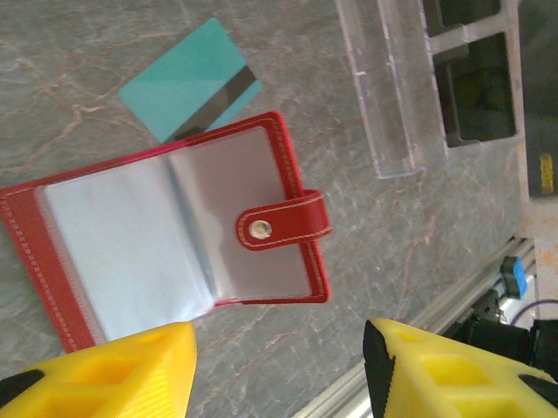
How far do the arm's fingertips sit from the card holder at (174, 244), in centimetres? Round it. 11 cm
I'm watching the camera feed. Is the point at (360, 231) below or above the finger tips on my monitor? above
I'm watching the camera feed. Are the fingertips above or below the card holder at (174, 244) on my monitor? below
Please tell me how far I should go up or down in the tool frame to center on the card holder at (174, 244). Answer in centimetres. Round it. down by 3 cm
